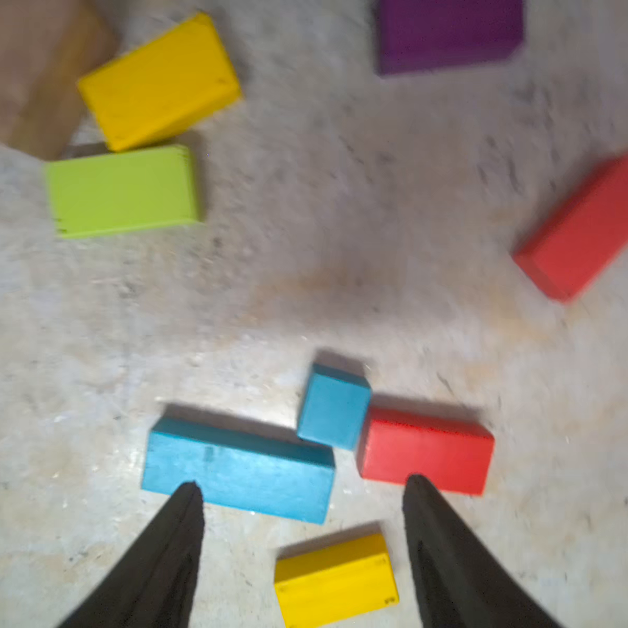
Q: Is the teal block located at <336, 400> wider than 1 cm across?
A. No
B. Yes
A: B
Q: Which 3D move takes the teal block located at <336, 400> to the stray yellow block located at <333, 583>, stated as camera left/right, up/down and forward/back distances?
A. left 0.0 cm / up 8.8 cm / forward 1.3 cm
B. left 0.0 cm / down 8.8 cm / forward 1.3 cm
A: B
